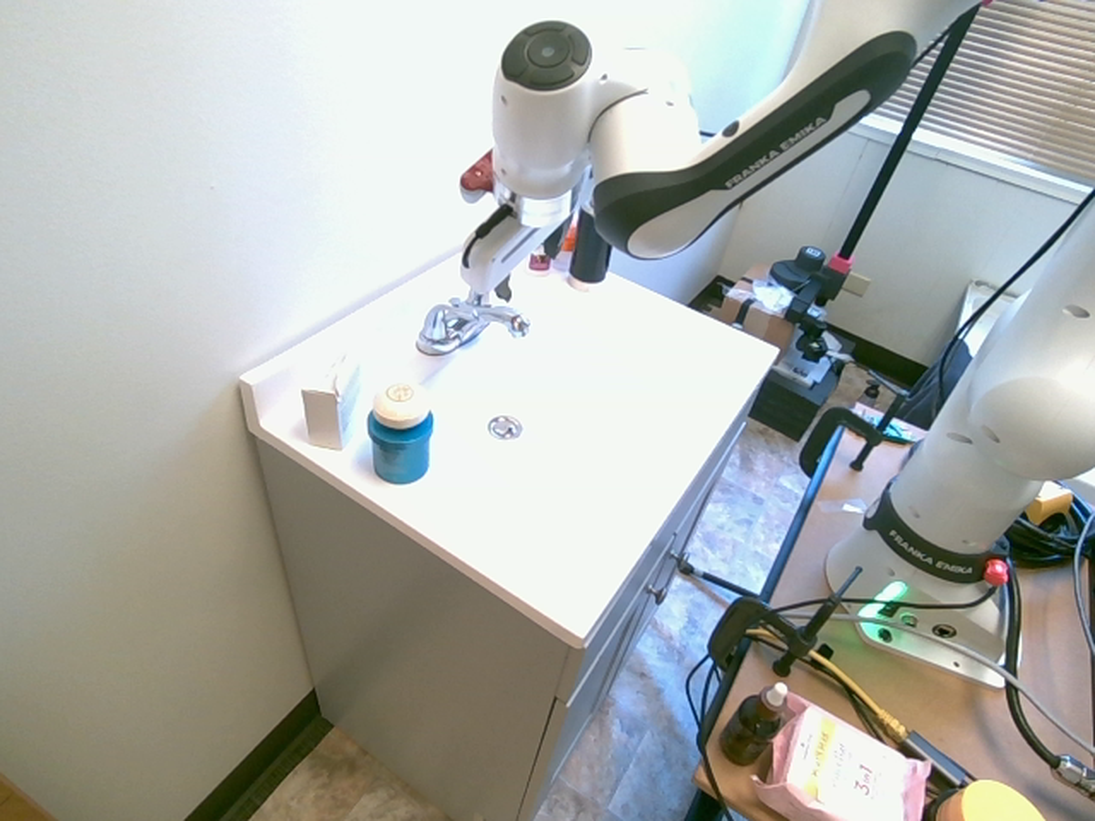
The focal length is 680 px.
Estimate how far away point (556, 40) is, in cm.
53.0
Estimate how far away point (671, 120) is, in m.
0.556
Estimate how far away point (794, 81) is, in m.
0.480
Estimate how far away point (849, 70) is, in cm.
45.9
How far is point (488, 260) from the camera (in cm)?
67.4
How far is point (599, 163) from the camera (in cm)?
57.7
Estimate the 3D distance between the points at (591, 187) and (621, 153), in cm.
21.1
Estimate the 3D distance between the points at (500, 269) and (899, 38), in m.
0.399
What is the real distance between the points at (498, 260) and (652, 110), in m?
0.215
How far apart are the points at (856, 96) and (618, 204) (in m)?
0.183
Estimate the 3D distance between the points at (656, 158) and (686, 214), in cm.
5.1
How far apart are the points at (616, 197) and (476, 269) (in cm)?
19.1
